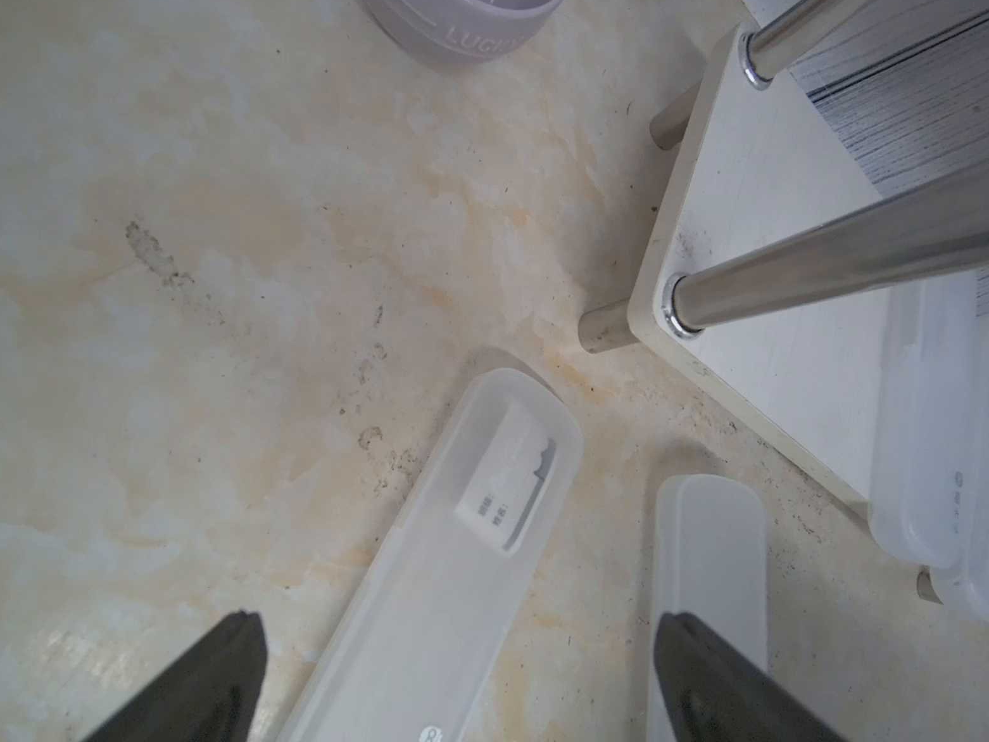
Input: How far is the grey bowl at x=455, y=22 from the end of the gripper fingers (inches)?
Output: 8.1
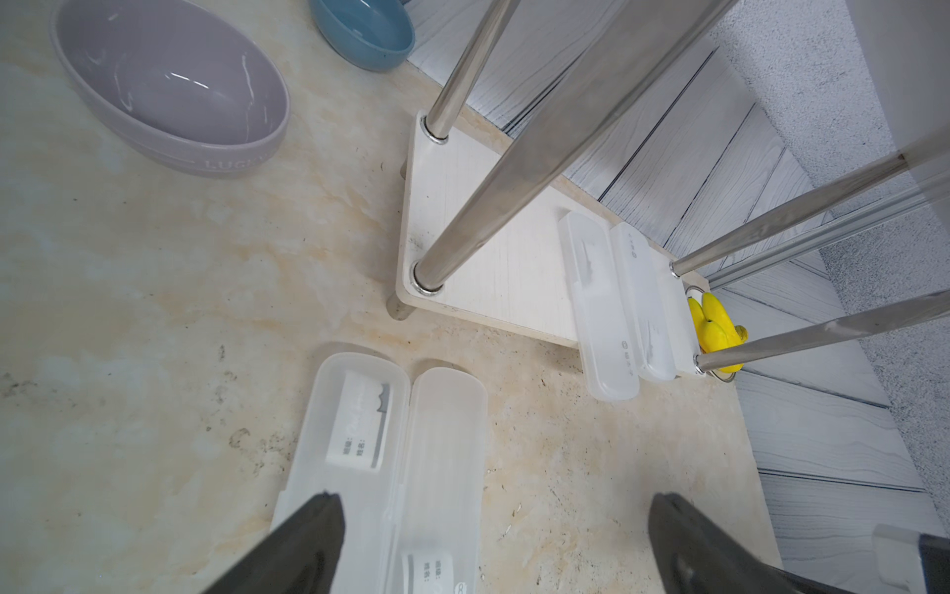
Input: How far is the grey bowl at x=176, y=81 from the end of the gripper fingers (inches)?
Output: 13.6
